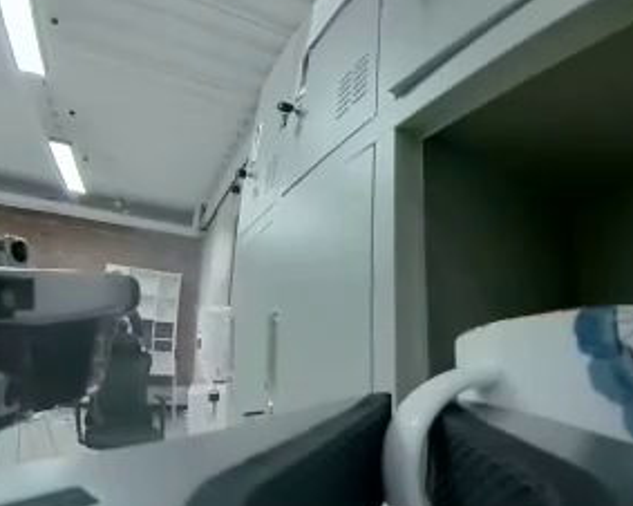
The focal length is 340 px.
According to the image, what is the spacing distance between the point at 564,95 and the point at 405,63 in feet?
0.456

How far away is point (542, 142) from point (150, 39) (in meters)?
2.528

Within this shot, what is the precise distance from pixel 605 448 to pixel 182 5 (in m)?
2.395

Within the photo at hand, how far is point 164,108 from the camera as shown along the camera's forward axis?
9.054 ft

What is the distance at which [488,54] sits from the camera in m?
0.181

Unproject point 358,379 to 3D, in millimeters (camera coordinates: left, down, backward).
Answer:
(-32, 104, -272)

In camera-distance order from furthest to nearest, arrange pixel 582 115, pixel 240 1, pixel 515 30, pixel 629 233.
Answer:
pixel 240 1
pixel 629 233
pixel 582 115
pixel 515 30

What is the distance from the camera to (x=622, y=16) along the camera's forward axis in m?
0.108

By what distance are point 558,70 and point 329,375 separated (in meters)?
0.324

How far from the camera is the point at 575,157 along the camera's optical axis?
301 mm

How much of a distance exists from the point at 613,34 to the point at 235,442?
0.928 feet

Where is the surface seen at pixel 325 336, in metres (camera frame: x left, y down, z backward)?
(-0.007, 0.082, -0.332)

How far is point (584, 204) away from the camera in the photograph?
415mm

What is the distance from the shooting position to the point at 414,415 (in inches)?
3.80

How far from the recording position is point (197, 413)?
6.130 feet

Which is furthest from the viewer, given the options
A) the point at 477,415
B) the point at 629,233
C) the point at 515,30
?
the point at 629,233

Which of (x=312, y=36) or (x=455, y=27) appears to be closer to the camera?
(x=455, y=27)

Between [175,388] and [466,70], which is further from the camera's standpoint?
[175,388]

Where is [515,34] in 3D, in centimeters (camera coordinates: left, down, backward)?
(-11.7, -13.9, -16.1)

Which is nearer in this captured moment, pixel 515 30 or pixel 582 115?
pixel 515 30

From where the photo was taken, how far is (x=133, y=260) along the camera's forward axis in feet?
14.970

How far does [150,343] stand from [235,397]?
4463mm

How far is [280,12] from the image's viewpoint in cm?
172.9
